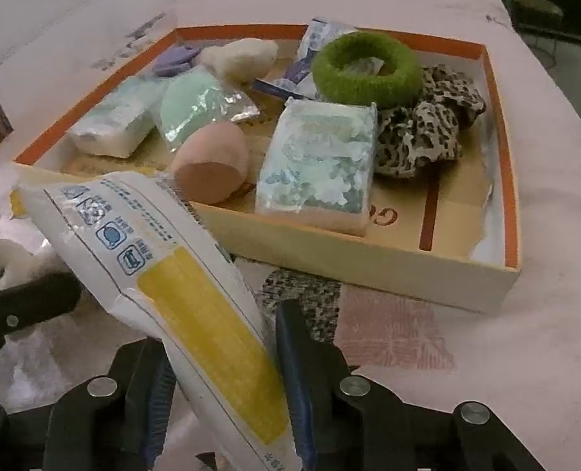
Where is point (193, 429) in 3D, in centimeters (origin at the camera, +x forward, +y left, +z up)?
(14.1, 3.6, -7.8)

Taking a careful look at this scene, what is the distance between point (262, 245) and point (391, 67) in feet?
0.485

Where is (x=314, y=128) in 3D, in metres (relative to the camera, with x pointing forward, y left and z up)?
(0.197, -0.013, 0.054)

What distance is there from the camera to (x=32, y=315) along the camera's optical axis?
0.138 m

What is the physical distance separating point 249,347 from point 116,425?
4.6 centimetres

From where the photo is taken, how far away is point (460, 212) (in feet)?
0.649

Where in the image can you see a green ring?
(368, 67)

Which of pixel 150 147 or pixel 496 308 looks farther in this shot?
pixel 150 147

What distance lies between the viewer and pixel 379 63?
0.246 metres

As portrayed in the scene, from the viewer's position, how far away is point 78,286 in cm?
16.2

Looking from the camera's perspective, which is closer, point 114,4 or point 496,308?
point 496,308

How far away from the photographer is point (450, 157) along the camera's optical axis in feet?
0.633

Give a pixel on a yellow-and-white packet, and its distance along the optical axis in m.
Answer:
(175, 283), 0.104 m

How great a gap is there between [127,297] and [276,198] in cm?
10.1

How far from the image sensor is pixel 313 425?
0.072 meters

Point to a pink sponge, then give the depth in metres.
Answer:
(211,163), 0.195 metres

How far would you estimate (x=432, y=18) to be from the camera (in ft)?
1.312

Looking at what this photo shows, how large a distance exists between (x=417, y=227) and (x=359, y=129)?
57 mm

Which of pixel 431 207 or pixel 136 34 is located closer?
pixel 431 207

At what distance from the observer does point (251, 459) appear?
0.101 m

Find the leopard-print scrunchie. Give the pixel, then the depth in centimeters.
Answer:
[433,128], 19.2 centimeters
